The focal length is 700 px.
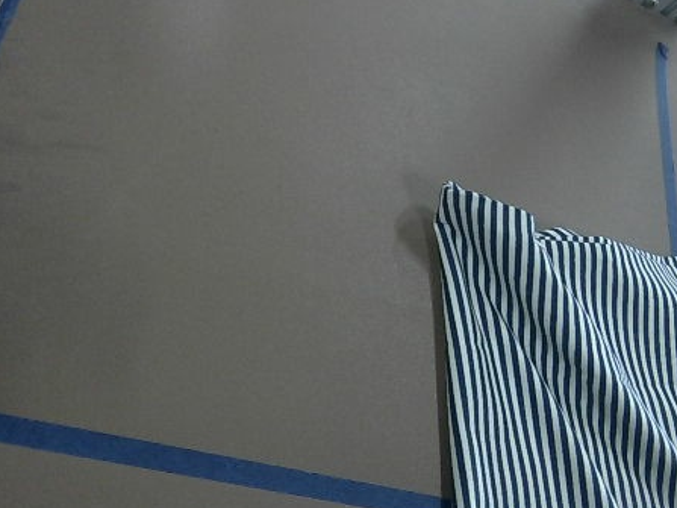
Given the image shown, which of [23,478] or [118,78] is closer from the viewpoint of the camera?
[23,478]

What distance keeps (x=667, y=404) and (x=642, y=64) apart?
0.247m

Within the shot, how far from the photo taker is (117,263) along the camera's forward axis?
0.300 metres

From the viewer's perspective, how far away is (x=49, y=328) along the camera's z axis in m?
0.280

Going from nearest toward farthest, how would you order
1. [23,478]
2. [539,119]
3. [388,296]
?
[23,478], [388,296], [539,119]

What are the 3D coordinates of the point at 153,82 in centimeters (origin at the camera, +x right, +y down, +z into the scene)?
(-8.8, -8.2, 33.7)

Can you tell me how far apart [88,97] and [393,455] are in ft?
0.694

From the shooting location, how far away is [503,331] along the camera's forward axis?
359 millimetres

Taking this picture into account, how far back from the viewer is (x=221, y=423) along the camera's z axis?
292 mm

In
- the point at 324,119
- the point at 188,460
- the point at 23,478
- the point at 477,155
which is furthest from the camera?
the point at 477,155

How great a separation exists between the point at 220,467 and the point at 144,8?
8.77 inches

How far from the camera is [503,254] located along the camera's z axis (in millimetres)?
365

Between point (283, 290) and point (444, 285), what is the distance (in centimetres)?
8.6

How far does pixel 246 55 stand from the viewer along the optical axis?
36.4 cm

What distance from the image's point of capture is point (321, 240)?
34.2 cm

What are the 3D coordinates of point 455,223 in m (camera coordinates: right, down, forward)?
(0.061, -0.016, 0.369)

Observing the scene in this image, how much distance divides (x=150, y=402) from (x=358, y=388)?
9.1 cm

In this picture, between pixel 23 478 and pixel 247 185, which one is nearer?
pixel 23 478

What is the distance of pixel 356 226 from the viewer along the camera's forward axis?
352 mm

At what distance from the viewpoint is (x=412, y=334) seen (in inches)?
13.49

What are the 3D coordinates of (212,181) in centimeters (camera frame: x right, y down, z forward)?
(-5.9, -3.4, 33.0)

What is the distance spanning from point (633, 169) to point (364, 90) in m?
0.191

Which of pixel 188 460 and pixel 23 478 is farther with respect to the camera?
pixel 188 460
